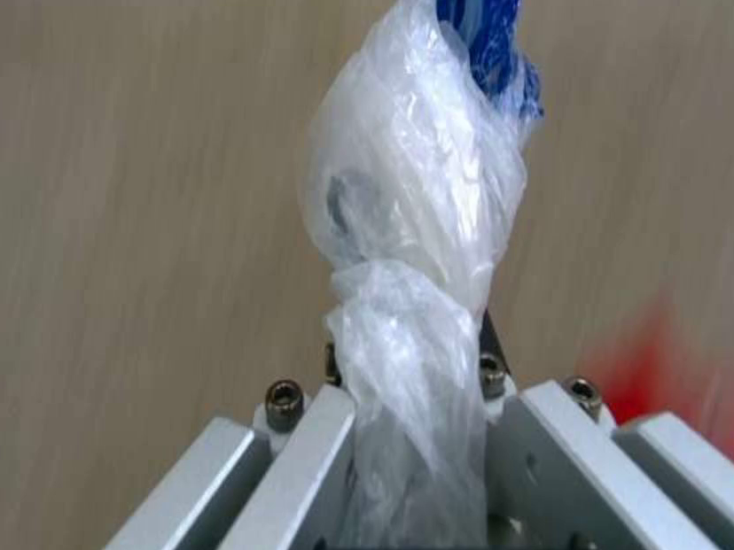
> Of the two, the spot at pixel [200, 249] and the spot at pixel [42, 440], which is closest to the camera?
spot at pixel [42, 440]
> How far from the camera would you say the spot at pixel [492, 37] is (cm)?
11.1
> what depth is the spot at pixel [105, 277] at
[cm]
22.4
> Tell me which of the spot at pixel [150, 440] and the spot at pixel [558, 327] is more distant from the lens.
spot at pixel [558, 327]
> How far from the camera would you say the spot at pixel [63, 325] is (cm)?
20.9
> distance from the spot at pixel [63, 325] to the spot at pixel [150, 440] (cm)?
7.0
